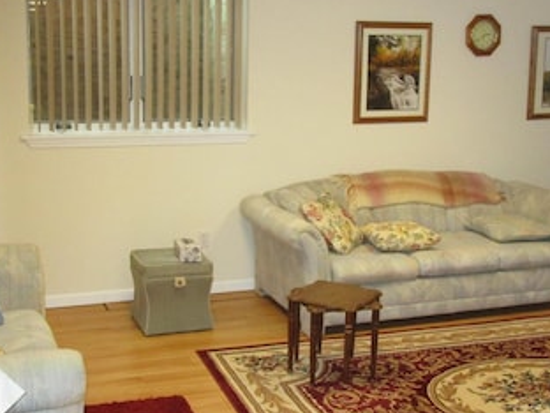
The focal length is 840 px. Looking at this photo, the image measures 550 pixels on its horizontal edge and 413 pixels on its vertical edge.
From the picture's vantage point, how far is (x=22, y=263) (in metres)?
4.10

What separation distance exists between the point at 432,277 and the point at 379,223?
57 centimetres

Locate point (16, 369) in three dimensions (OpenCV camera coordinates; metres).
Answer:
(-0.83, 0.52, 2.70)

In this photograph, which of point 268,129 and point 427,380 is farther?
point 268,129

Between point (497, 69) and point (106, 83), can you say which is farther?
point (497, 69)

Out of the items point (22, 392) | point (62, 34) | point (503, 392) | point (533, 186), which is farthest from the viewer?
point (533, 186)

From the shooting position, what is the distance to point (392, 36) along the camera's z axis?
20.2 feet

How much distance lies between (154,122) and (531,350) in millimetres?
2804

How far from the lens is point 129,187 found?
5.64m

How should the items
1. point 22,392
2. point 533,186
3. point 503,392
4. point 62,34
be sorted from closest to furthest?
1. point 22,392
2. point 503,392
3. point 62,34
4. point 533,186

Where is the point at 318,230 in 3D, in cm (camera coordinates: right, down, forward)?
(26, 14, 515)

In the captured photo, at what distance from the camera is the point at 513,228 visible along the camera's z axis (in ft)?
18.8

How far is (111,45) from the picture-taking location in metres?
5.40

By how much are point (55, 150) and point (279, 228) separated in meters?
1.54

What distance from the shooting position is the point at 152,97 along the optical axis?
560 cm

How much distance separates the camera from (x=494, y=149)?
22.0 ft

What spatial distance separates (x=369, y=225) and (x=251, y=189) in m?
0.90

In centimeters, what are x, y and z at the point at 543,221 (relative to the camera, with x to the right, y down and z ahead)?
(191, 10, 600)

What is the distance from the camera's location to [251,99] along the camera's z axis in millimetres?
5839

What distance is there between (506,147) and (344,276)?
94.1 inches

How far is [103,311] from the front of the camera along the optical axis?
5533 millimetres

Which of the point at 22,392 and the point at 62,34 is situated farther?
the point at 62,34

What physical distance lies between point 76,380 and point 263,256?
3.09 m
